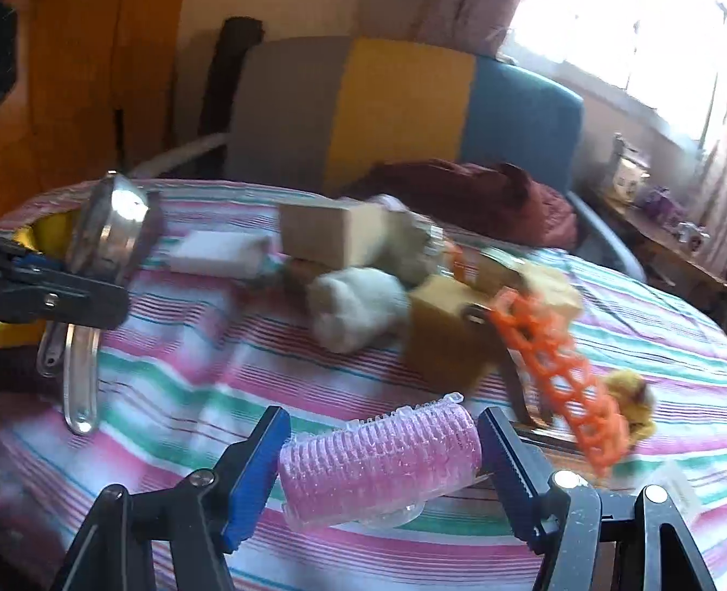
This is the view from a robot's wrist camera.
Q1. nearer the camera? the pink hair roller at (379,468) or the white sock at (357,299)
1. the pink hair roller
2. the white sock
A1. 1

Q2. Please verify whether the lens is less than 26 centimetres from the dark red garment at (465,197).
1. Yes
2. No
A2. 2

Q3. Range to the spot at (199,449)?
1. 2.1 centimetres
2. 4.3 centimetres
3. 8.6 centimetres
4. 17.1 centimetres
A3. 4

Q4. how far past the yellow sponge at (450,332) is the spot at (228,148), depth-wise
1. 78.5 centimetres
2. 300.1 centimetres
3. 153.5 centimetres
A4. 1

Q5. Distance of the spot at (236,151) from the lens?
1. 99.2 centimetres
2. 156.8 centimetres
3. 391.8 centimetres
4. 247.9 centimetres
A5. 1

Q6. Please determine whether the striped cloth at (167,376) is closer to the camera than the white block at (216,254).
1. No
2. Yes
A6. 2

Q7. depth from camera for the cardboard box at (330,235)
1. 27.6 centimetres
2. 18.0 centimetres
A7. 1

